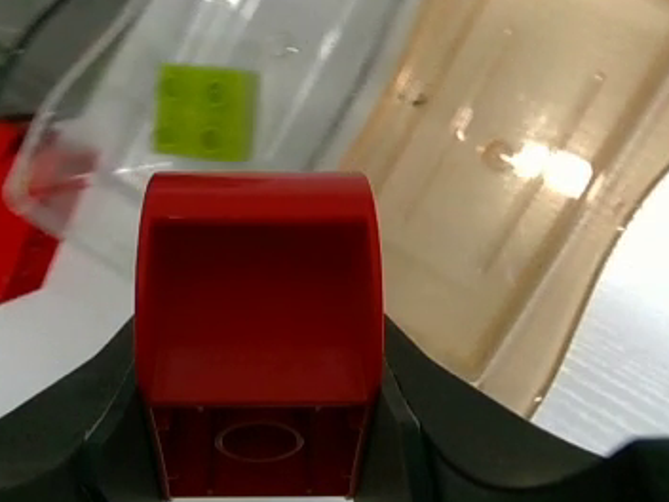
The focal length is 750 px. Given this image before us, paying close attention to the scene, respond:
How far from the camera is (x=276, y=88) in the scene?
267mm

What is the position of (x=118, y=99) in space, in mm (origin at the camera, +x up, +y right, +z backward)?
(58, -83, -279)

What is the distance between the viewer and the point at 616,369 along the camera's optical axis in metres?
0.26

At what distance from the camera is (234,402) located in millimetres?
102

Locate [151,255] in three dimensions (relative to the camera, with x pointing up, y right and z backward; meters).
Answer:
(-0.001, -0.025, -0.100)

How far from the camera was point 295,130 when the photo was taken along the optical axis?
0.27 meters

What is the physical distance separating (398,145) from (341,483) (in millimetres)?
161

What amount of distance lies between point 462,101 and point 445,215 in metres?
0.04

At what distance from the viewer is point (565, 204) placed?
0.26 m

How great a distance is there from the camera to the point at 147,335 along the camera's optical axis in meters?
0.10

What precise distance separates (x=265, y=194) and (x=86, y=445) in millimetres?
42

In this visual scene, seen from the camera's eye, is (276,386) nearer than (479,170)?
Yes

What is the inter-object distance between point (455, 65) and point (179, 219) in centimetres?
17.8

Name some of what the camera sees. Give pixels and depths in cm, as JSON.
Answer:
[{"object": "red brick", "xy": [259, 288], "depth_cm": 10.4}, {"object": "yellow-green brick", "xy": [206, 113], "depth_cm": 25.1}]

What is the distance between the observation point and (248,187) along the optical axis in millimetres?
103

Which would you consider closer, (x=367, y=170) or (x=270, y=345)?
(x=270, y=345)

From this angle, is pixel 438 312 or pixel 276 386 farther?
pixel 438 312

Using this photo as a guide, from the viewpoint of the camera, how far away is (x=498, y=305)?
26.7 centimetres
